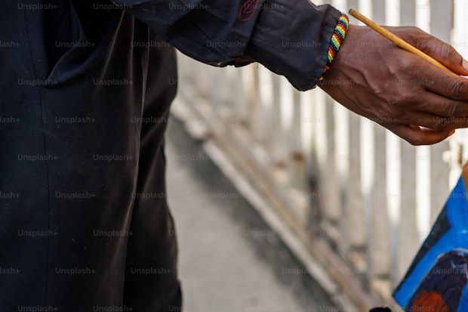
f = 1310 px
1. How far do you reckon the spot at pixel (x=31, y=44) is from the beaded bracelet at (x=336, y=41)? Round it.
1 ft
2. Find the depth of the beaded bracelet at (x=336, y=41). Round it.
4 ft
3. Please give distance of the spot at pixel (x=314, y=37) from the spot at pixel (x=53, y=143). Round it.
1 ft
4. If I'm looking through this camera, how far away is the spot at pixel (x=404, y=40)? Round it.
4 ft
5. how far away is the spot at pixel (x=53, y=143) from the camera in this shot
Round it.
4 ft
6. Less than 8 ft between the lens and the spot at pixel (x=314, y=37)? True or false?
true
